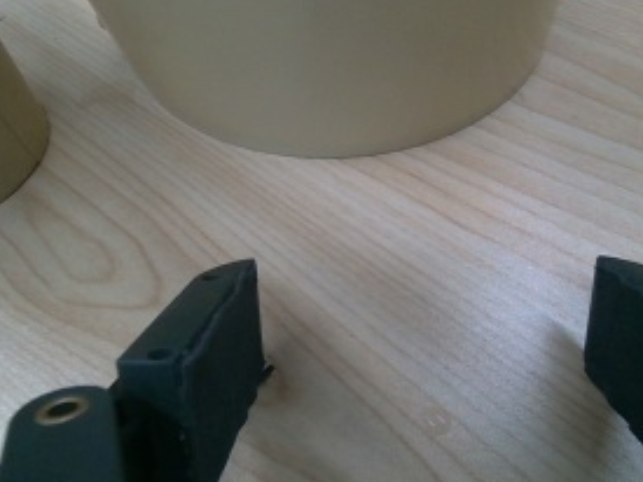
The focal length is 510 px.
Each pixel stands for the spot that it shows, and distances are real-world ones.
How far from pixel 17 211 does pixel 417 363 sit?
4.14 inches

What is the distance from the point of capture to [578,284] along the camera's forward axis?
108 millimetres

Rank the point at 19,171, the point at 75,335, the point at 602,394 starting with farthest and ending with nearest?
the point at 19,171
the point at 75,335
the point at 602,394

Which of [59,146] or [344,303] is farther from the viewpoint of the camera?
[59,146]

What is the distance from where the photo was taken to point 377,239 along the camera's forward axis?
0.120m

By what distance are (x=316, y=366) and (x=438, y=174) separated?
58 mm

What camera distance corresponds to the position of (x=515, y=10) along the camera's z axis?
0.112 meters

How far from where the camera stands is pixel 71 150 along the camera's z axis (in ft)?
0.474

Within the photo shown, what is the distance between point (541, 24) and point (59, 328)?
0.447ft

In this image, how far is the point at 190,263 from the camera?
0.400ft

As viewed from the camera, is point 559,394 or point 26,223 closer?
point 559,394

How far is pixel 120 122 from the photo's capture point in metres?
0.149

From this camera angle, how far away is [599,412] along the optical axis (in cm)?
9.3

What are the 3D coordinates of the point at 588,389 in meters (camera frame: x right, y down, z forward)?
(0.054, 0.030, 0.096)

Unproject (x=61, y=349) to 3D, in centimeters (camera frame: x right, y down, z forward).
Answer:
(-5.4, 2.3, 11.4)

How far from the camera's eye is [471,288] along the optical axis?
0.111 meters

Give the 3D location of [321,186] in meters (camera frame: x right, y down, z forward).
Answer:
(0.000, -0.014, 0.130)

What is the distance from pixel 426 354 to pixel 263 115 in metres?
0.068

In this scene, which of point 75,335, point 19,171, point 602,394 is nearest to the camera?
point 602,394

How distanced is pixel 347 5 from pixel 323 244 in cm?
5.1

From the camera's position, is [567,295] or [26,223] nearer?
[567,295]

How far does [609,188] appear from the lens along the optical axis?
4.75 inches
